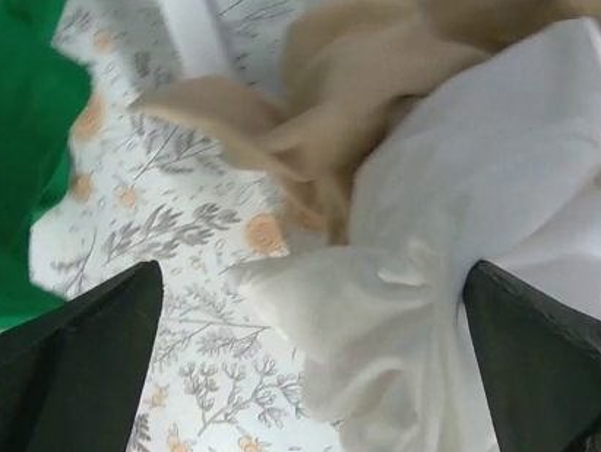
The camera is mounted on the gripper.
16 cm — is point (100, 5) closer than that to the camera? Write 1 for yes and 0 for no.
0

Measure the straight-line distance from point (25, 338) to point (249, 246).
Approx. 30.3 cm

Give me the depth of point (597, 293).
Approx. 15.8 cm

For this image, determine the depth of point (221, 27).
Approx. 36.7 cm

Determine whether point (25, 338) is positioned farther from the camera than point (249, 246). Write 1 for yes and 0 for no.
0

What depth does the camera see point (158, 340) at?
Approx. 42.8 cm

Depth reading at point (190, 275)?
Approx. 41.1 cm

